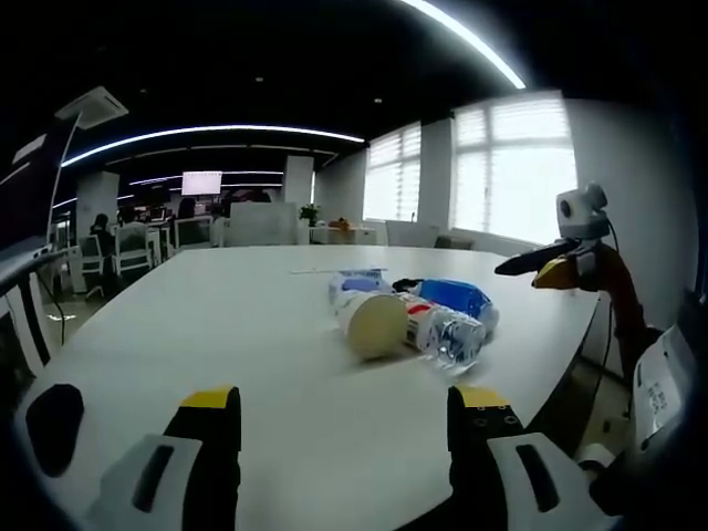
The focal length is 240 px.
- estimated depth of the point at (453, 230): 2.7 m
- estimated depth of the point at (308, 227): 3.5 m
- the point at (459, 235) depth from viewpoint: 2.6 m
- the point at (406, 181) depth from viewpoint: 3.5 m
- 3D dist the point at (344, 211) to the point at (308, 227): 2.2 m
